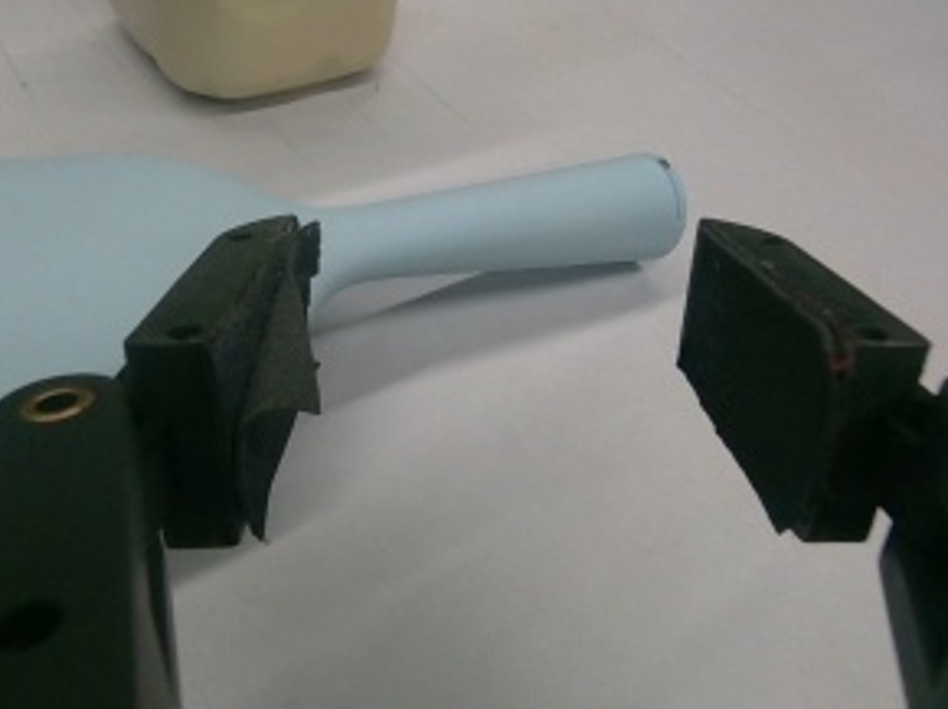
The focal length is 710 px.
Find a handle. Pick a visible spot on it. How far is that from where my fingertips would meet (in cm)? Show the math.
Where the fingertips would meet: at (492, 286), depth: about 10.8 cm
Handle: at (596, 210), depth: about 18.3 cm
Ahead = object depth - fingertip depth = 18.3 - 10.8 = 7.5 cm
Right of the fingertips: about 3.0 cm
Down from the fingertips: about -2.3 cm
Total distance = sqrt(ahead^2 + right^2 + down^2) = sqrt(7.5^2 + 3.0^2 + (-2.3)^2) = 8.4 cm
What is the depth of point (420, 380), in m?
0.172
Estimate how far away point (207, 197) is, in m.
0.147
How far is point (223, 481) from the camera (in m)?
0.078
